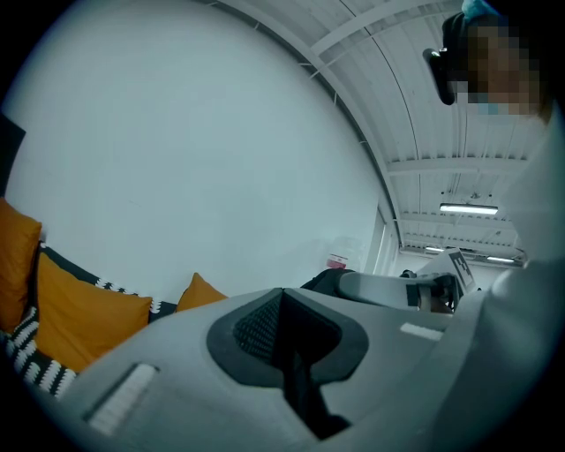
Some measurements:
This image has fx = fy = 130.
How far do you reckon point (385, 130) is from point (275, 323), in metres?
Around 2.305 m, point to point.
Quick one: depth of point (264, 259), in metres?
Somewhere near 0.766 m.
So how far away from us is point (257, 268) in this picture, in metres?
Roughly 0.741 m.
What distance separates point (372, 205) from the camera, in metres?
Its depth is about 1.862 m.
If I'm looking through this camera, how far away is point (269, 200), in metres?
Approximately 0.771 m.
